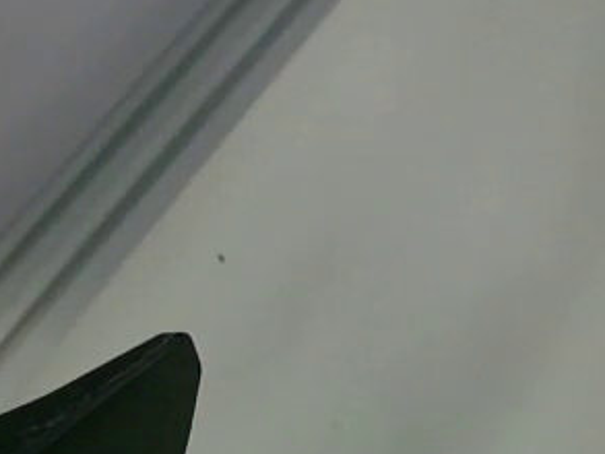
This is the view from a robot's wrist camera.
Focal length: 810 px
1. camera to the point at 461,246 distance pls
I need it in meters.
0.426
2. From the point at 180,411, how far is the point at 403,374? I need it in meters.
0.271
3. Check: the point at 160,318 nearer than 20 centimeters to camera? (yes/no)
No
